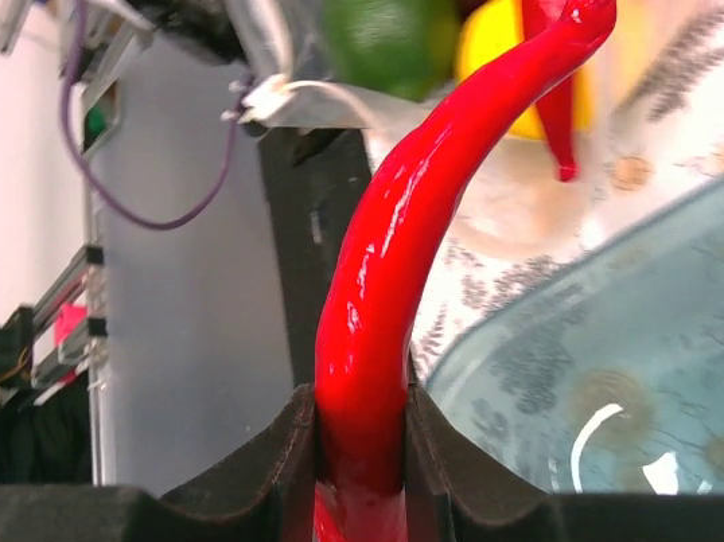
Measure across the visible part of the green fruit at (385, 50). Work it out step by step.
Physical size ~ 5.7 cm
Opposite edges: (329, 50), (455, 50)
Size in pixels = 455 - 329 = 126 px
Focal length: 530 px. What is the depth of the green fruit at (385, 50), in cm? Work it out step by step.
Depth = focal length * physical size / size in pixels = 530 * 5.7 / 126 = 24.0 cm
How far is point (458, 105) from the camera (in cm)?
10.9
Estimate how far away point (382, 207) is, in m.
0.110
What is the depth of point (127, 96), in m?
0.744
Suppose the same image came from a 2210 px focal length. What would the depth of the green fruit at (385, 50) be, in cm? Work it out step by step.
Depth = focal length * physical size / size in pixels = 2210 * 5.7 / 126 = 100.0 cm
